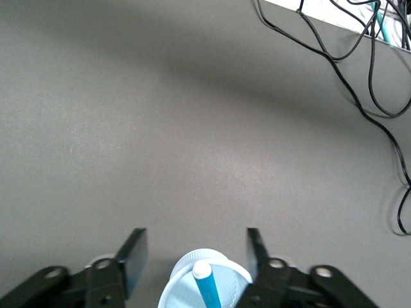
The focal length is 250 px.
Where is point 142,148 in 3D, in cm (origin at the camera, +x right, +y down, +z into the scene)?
(-8.5, -0.9, 32.6)

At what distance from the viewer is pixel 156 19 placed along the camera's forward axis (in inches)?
14.97

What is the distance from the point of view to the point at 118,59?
35.5cm

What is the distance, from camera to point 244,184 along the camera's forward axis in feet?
1.09

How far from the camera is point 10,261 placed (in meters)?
0.27

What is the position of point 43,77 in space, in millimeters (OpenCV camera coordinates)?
(-222, -105, 333)

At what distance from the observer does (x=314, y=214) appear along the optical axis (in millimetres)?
333

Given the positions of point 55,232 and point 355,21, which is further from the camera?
point 355,21

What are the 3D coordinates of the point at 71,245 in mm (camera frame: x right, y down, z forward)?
(-157, 106, 286)

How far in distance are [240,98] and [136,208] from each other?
210 millimetres

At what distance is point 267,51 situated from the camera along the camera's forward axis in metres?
0.39

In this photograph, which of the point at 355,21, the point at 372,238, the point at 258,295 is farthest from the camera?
the point at 355,21

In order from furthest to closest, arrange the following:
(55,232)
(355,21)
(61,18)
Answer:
1. (355,21)
2. (61,18)
3. (55,232)

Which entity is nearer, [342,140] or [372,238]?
[372,238]

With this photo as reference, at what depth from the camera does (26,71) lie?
0.33 m

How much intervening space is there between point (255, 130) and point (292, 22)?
211 mm

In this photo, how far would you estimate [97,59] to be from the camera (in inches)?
13.79

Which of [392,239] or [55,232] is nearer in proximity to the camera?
[55,232]

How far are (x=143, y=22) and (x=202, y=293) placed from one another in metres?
0.37

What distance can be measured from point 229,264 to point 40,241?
0.22 metres

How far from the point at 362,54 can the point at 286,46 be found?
13.4 cm

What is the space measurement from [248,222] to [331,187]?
0.430 feet

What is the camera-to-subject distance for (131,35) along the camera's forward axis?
0.37 metres
